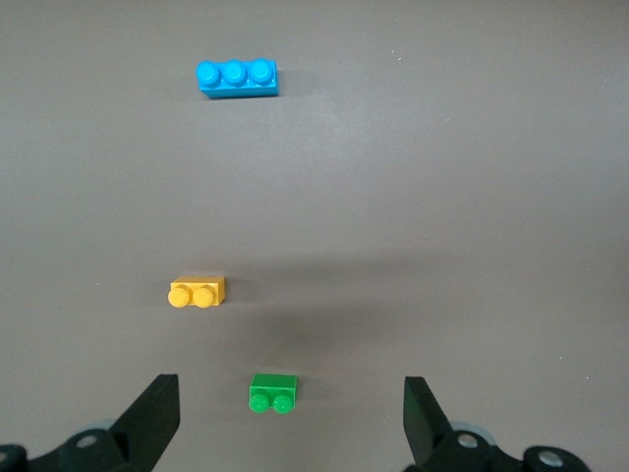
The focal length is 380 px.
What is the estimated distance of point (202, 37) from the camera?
1.608 ft

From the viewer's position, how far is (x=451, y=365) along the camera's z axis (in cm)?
55.8

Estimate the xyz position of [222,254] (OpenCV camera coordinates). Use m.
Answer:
(-0.132, 0.019, 0.532)

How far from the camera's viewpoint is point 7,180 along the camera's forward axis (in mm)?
514

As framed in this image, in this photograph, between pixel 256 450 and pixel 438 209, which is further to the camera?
pixel 256 450

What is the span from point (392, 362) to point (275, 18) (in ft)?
1.633

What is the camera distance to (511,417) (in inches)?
22.47

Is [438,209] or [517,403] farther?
[517,403]

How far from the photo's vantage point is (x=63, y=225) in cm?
52.4

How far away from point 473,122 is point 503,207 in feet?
0.409

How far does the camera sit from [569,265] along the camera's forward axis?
53.7 centimetres

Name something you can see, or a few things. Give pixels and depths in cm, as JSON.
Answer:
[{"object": "yellow block", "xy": [199, 291], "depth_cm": 47.9}, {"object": "blue brick", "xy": [239, 77], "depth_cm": 44.7}, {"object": "green brick", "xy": [272, 391], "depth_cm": 51.8}]

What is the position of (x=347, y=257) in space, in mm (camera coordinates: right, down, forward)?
(42, 24, 533)

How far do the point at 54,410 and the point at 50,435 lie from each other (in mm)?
41

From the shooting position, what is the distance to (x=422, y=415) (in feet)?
0.412

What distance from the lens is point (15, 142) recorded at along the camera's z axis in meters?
0.507

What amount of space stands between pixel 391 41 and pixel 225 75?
219 mm

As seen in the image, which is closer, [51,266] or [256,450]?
[51,266]
